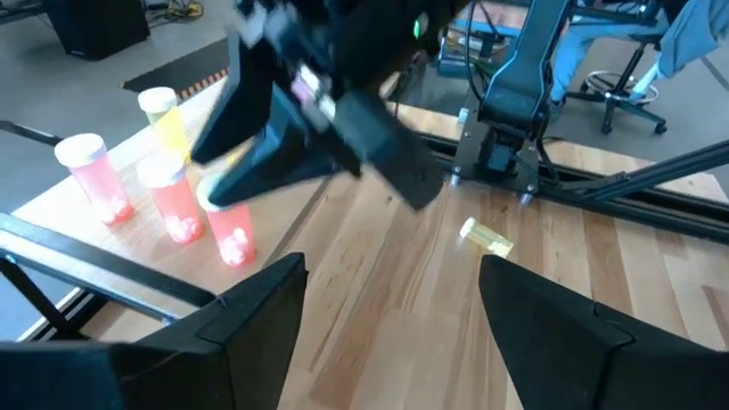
Give me the range from the camera to the translucent pink-orange bottle at pixel <236, 256>. Measure in centimetres. No need to be exact. Just the number.
Answer: 25
Looking at this photo, what's the depth of the pink bottle at pixel <82, 155> in centimetres? No need to be exact. Just the number.
Answer: 24
Tool tip moves 29 cm along its heading. Still short of the cap at pixel <161, 169> afterwards? Return a boolean.
Answer: false
